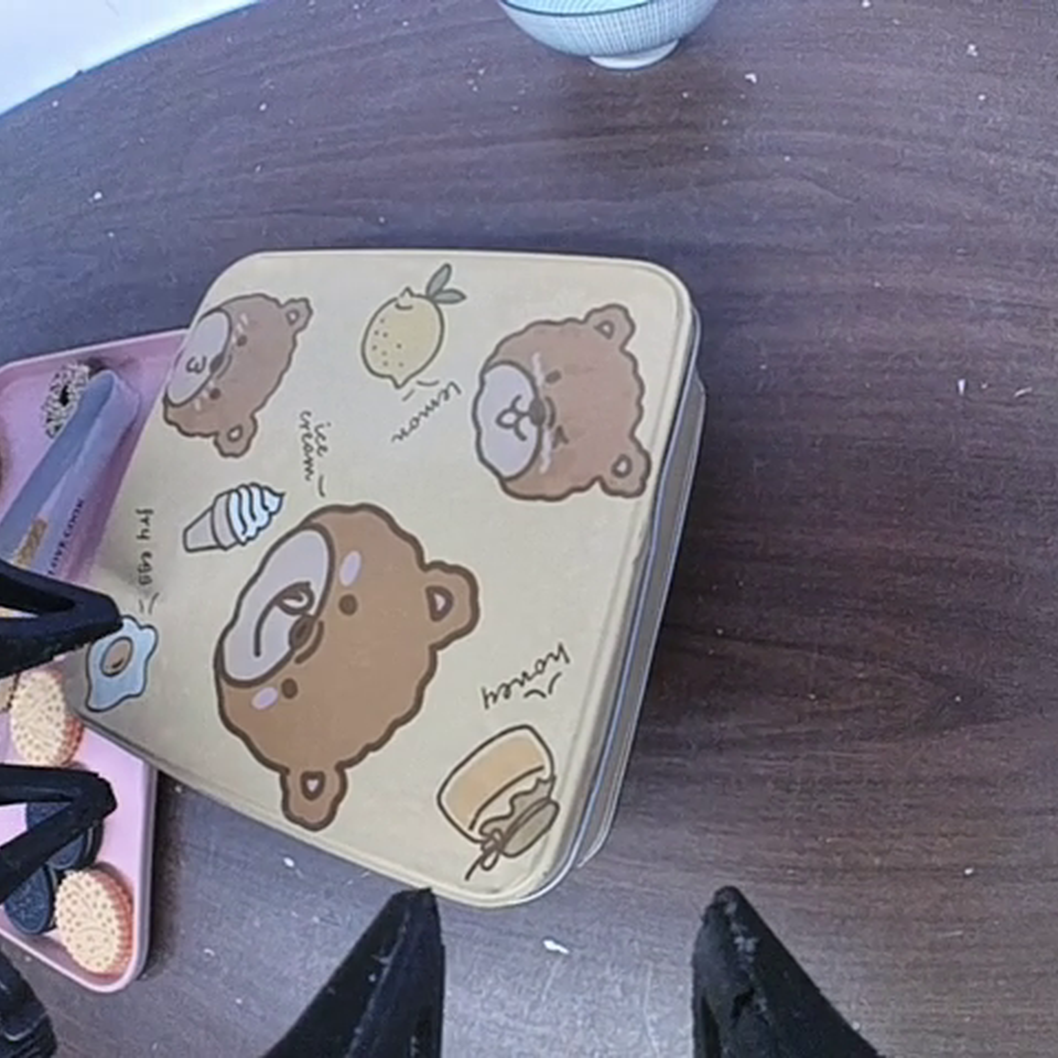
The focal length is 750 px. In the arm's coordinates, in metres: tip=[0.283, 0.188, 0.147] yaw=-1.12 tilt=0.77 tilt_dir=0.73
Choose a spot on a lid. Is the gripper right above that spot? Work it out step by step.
Lid: at (378, 530)
Spot straight below the gripper: (680, 831)
Error right in the picture ~ -0.073 m
Error up in the picture ~ 0.086 m
Picture right, in the arm's axes = (cos(yaw), sin(yaw)) = (cos(-1.12), sin(-1.12)) = (0.436, -0.900)
Picture up, in the arm's axes = (-sin(yaw), cos(yaw)) = (0.900, 0.436)
Move = error right * picture right + error up * picture up = -0.073 * (0.436, -0.900) + 0.086 * (0.900, 0.436) = (0.046, 0.103) m
Goal = tip + move = (0.283, 0.188) + (0.046, 0.103) = (0.329, 0.291) m
Length of the move = sqrt(0.046**2 + 0.103**2) = 0.113 m
Lined up (within 0.02 m)? 0.113 >= 0.02, so no
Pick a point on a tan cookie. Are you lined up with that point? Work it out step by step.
Tan cookie: at (93, 902)
Spot straight below the gripper: (680, 831)
Error right in the picture ~ -0.242 m
Error up in the picture ~ -0.050 m
Picture right, in the arm's axes = (cos(yaw), sin(yaw)) = (cos(-1.12), sin(-1.12)) = (0.436, -0.900)
Picture up, in the arm's axes = (-sin(yaw), cos(yaw)) = (0.900, 0.436)
Move = error right * picture right + error up * picture up = -0.242 * (0.436, -0.900) + (-0.050) * (0.900, 0.436) = (-0.151, 0.196) m
Goal = tip + move = (0.283, 0.188) + (-0.151, 0.196) = (0.132, 0.384) m
Length of the move = sqrt((-0.151)**2 + 0.196**2) = 0.247 m
Lined up (within 0.02 m)? 0.247 >= 0.02, so no
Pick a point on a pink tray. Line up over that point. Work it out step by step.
Pink tray: at (9, 397)
Spot straight below the gripper: (680, 831)
Error right in the picture ~ -0.374 m
Error up in the picture ~ 0.213 m
Picture right, in the arm's axes = (cos(yaw), sin(yaw)) = (cos(-1.12), sin(-1.12)) = (0.436, -0.900)
Picture up, in the arm's axes = (-sin(yaw), cos(yaw)) = (0.900, 0.436)
Move = error right * picture right + error up * picture up = -0.374 * (0.436, -0.900) + 0.213 * (0.900, 0.436) = (0.029, 0.429) m
Goal = tip + move = (0.283, 0.188) + (0.029, 0.429) = (0.312, 0.617) m
Length of the move = sqrt(0.029**2 + 0.429**2) = 0.430 m
Lined up to begin with (within 0.02 m)? 0.430 >= 0.02, so no
